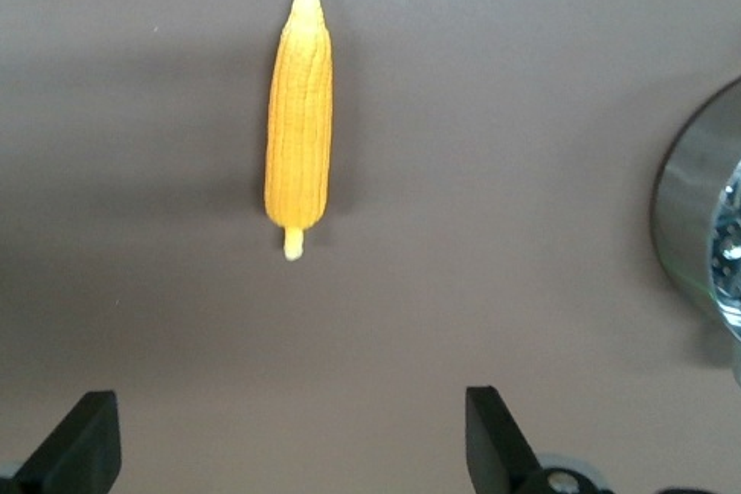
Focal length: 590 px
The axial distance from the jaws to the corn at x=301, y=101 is 27.8 centimetres.
